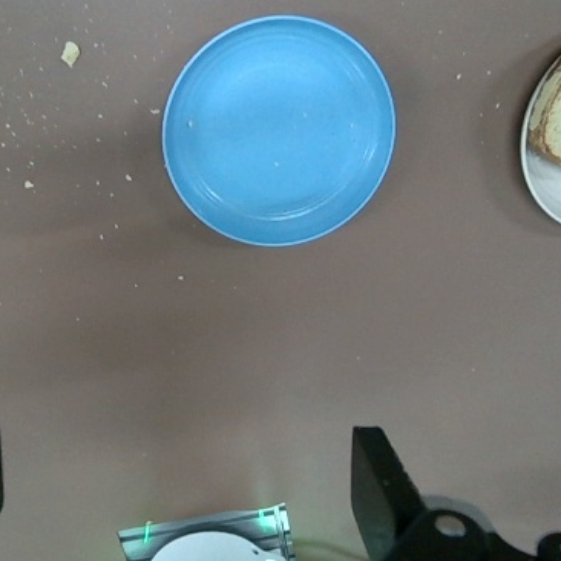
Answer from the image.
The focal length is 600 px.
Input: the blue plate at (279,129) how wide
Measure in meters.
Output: 0.198 m
